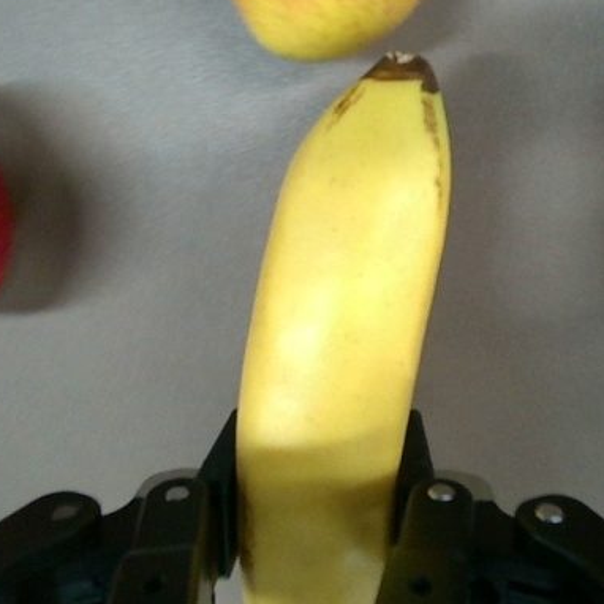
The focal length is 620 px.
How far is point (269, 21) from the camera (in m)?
0.13
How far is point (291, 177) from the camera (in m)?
0.12
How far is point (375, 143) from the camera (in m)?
0.11
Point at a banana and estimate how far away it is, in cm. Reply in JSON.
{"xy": [348, 274], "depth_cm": 11.1}
